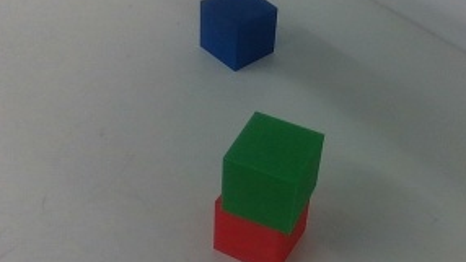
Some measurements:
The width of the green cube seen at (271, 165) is 63 mm.
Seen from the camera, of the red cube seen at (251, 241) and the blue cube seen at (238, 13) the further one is the blue cube.
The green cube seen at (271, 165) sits 462 mm from the camera.
